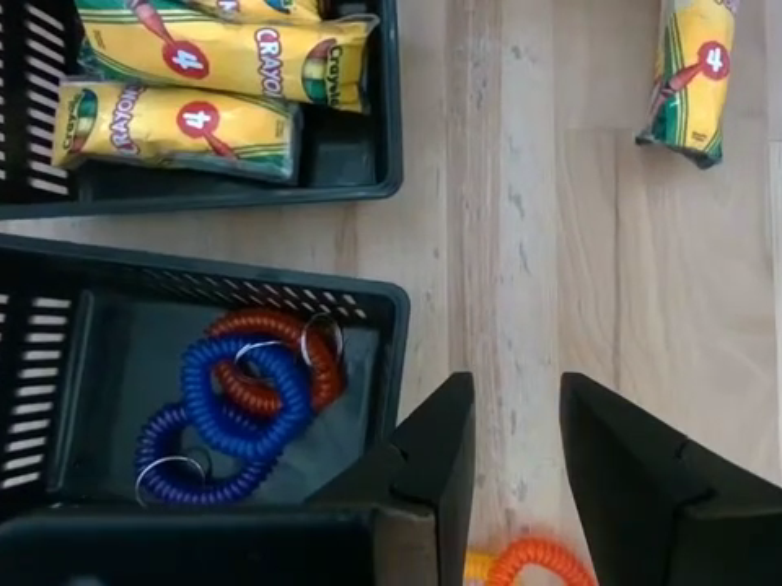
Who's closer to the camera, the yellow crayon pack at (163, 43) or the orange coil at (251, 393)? The yellow crayon pack
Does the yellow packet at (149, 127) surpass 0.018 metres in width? Yes
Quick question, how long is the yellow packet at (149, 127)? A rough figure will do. 0.09 metres
